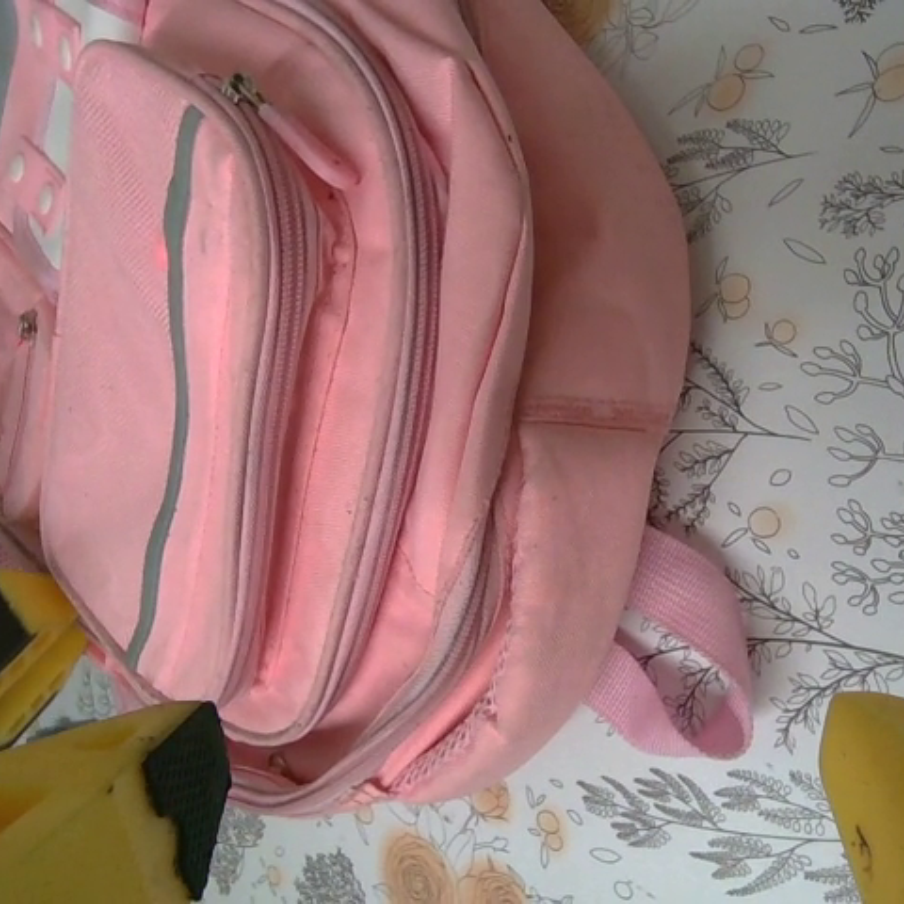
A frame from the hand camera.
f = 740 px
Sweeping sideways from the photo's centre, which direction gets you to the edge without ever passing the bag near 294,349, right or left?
right
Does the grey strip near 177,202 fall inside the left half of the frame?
yes
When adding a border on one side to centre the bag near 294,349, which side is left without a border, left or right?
right
